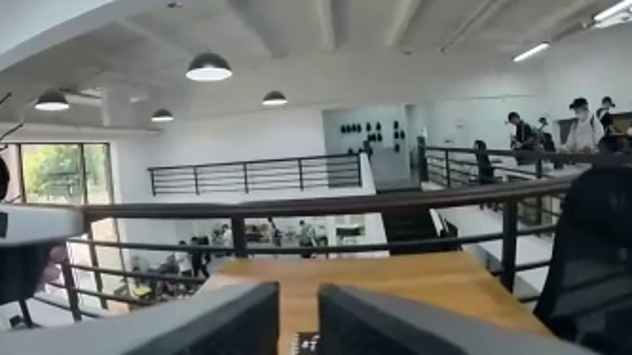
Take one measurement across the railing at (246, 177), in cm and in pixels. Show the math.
Real span ≈ 527.1 cm
Edge pixels: (151, 184), (360, 169)
Apparent span = √((360 - 151)² + (184 - 169)²) = 210 px
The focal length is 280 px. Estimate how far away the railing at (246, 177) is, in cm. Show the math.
Depth = focal length · real span / apparent span = 280 · 527.1 / 210 = 702.8 cm
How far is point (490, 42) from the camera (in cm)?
539.5
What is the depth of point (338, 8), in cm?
475.2
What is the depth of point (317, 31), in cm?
545.6
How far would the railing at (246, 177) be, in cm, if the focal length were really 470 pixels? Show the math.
Depth = focal length · real span / apparent span = 470 · 527.1 / 210 = 1179.7 cm
